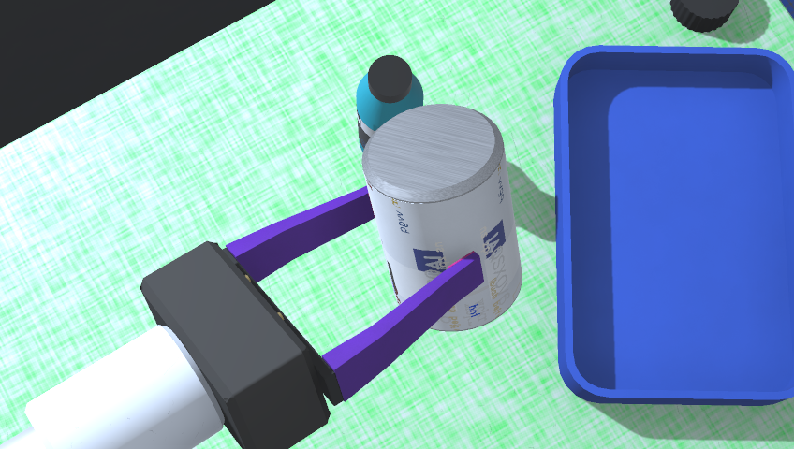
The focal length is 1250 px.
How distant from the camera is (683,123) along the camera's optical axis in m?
0.98

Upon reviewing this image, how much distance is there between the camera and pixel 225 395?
1.933 feet

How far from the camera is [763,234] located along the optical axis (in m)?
0.95

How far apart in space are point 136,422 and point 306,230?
0.15 meters

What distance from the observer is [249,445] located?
61.4 centimetres

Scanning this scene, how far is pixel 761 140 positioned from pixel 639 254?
0.444ft

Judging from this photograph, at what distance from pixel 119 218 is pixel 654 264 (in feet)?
1.34

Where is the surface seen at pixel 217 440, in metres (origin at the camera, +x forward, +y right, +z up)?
(0.916, -0.131, -0.158)

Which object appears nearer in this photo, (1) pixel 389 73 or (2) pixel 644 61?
(1) pixel 389 73

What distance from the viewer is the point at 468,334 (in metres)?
0.94

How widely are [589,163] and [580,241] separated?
6.3 centimetres

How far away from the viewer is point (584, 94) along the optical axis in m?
0.98

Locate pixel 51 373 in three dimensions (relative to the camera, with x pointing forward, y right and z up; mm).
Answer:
(927, -255, -110)

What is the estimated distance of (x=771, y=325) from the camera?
36.91 inches

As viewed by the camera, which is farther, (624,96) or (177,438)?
(624,96)

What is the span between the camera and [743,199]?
0.96 m

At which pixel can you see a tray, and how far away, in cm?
[675, 225], 95.6 cm

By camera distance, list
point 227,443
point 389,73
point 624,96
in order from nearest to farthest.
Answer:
point 389,73 < point 227,443 < point 624,96
